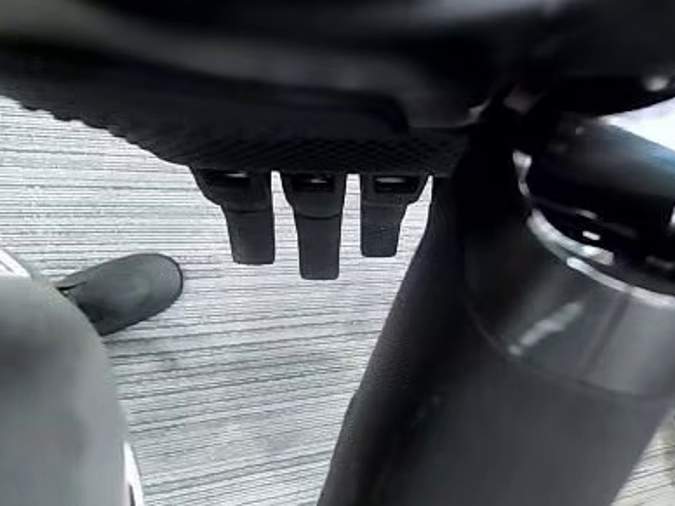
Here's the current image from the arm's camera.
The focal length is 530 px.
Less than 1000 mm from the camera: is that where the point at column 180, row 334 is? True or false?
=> true
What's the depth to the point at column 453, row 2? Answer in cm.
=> 4.8
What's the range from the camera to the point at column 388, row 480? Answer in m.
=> 0.068
